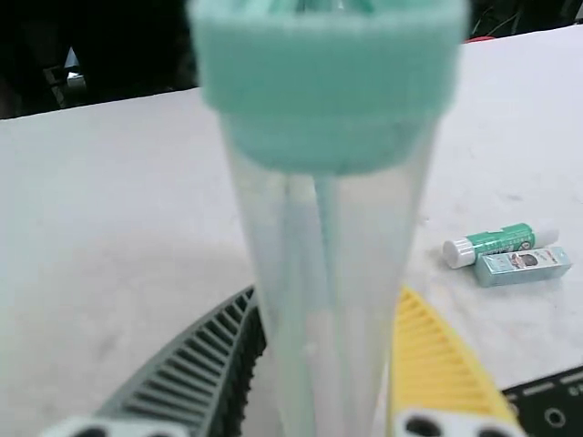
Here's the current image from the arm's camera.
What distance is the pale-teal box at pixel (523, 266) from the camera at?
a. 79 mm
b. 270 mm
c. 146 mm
b.
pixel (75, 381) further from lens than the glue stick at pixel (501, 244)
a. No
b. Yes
a.
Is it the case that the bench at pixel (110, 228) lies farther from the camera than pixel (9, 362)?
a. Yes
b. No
a.
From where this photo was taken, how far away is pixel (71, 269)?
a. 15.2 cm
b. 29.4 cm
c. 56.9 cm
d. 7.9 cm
b.
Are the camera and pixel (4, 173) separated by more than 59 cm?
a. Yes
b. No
b.
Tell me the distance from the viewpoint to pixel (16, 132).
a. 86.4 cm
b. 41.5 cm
b.
